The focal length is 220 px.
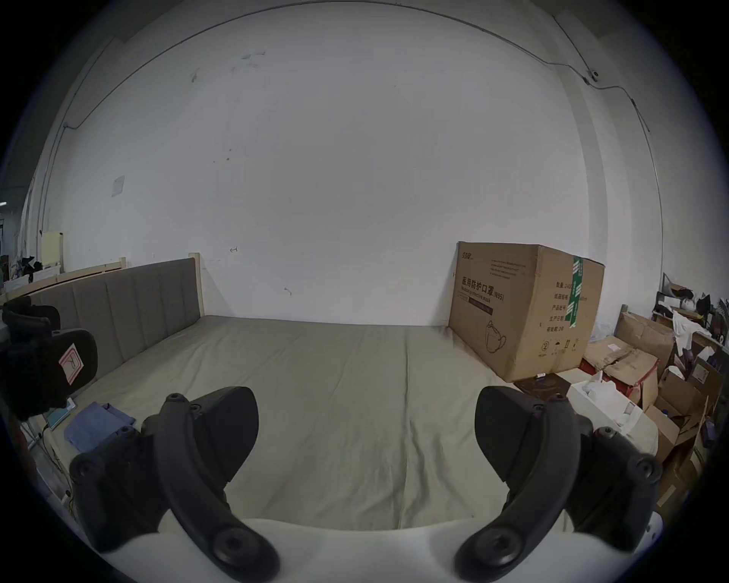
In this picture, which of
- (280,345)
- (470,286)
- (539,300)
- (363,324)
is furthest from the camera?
(363,324)

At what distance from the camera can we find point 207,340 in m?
0.774

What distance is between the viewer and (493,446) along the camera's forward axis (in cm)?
6.6

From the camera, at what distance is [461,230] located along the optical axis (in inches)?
42.62

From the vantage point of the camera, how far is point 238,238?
3.385 ft

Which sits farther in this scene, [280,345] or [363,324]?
[363,324]

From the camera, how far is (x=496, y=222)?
1.066 m

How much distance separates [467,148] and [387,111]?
1.637 feet

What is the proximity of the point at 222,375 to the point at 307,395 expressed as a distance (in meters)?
0.302

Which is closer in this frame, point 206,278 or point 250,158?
point 250,158

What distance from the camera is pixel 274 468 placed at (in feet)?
0.999

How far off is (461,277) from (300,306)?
87.5 centimetres

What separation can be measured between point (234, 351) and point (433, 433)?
74.8 cm

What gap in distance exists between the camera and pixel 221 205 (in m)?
0.982

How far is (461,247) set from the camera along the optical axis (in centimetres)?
107.1

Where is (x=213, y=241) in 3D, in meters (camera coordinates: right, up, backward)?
(-0.862, 0.291, -1.023)

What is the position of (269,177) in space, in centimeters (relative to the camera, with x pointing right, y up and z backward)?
(-50.0, 60.7, -97.0)

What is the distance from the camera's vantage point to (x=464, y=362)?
0.771 m

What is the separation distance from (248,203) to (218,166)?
341 mm

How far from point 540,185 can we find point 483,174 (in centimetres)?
47.7

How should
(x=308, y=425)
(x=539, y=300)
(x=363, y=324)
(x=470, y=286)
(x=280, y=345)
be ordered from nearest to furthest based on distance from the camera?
(x=308, y=425) < (x=539, y=300) < (x=280, y=345) < (x=470, y=286) < (x=363, y=324)

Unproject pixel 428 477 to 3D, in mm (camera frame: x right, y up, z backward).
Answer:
(126, -362, -306)

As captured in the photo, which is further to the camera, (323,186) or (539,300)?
(323,186)
